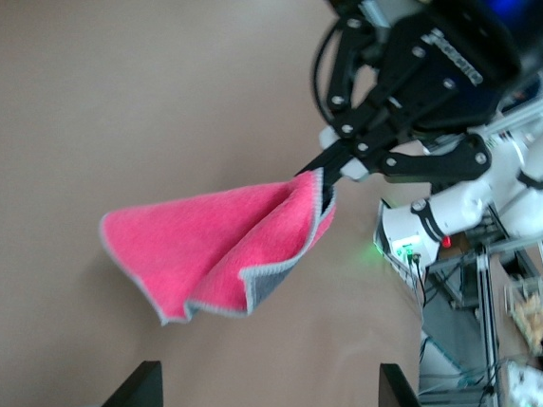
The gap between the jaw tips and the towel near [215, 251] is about 6.3 in.
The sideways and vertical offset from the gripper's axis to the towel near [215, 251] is 2.2 in left and 1.3 in up.
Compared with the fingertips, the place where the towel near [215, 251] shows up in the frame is higher.
